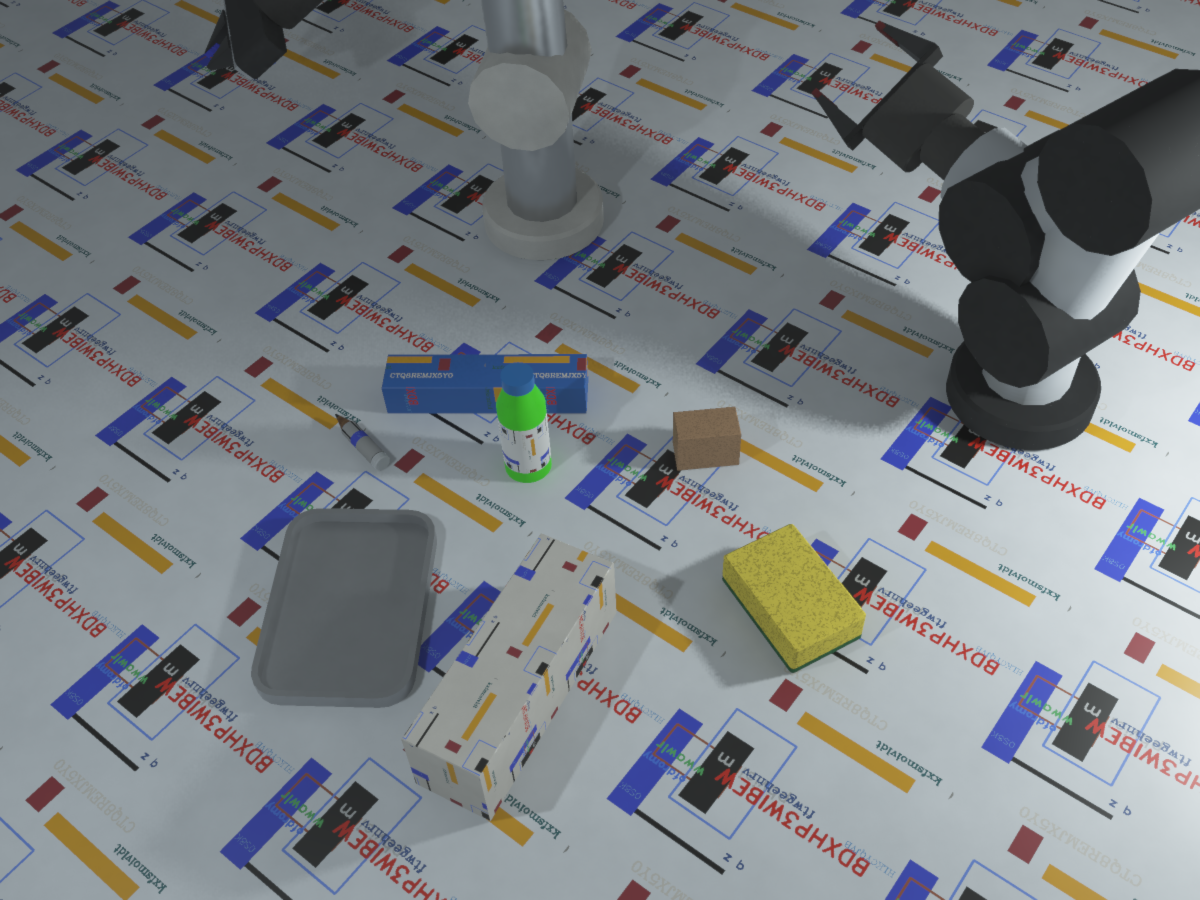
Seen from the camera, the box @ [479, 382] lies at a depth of 50in.
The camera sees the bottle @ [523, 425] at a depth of 46in.
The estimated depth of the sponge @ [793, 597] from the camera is 43in.
